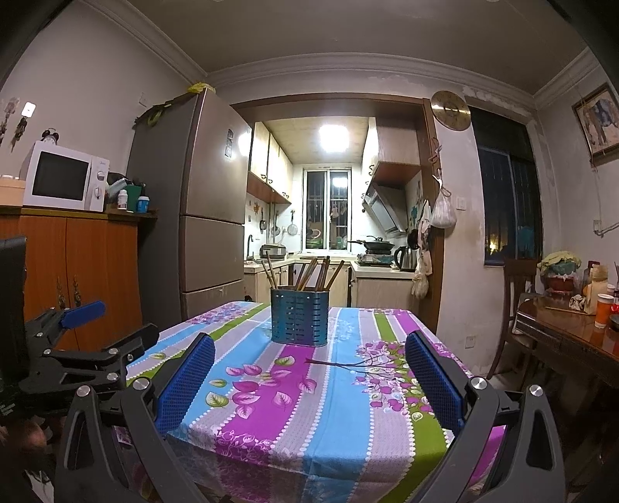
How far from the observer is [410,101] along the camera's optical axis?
1.35 metres

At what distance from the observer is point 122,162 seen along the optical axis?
103.3cm

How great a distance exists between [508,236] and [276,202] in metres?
3.15

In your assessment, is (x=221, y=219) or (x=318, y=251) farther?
(x=318, y=251)

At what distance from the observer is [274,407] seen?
31.4 centimetres

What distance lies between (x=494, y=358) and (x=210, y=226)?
218.5 cm

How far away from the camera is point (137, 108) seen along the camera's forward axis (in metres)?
1.01

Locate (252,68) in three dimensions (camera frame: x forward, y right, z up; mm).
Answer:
(1495, -474, 1669)

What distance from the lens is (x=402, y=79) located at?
1.35 meters

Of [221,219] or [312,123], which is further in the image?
[312,123]

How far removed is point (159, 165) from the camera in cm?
99.0

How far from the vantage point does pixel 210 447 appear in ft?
0.74

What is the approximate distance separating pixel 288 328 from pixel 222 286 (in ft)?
2.57

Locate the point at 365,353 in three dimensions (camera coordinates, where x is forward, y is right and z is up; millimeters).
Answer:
(515, 133, -208)

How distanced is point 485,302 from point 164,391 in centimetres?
188.3

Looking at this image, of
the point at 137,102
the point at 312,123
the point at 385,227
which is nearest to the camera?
the point at 137,102

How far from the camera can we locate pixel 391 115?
159.2 centimetres

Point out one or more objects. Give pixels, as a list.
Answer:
- dark wooden table (573, 341)
